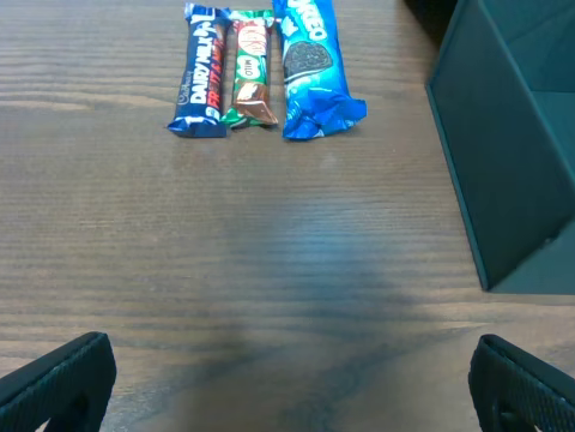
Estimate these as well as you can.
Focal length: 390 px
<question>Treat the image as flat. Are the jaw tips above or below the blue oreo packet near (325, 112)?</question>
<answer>below</answer>
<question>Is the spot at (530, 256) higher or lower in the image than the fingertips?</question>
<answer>higher</answer>
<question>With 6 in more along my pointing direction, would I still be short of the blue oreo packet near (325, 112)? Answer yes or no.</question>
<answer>yes</answer>
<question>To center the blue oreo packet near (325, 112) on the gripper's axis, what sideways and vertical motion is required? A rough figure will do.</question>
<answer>right: 1 in, up: 1 in</answer>
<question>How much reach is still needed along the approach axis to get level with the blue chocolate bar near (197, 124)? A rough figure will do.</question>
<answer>8 in</answer>
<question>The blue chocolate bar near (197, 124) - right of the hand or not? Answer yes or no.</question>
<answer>no</answer>
